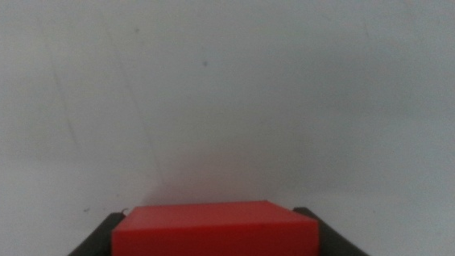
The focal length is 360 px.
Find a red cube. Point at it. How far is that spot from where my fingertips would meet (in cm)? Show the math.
Where the fingertips would meet: pixel (212, 235), depth ≈ 11.9 cm
Red cube: pixel (241, 245), depth ≈ 9.6 cm
Ahead = object depth - fingertip depth = 9.6 - 11.9 = -2.3 cm
Right of the fingertips ≈ 0.7 cm
Down from the fingertips ≈ -0.3 cm
Distance = √(ahead² + right² + down²) = √((-2.3)² + 0.7² + (-0.3)²) = 2.4 cm
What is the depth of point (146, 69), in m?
0.14
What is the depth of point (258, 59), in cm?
14.7
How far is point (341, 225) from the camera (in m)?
0.14
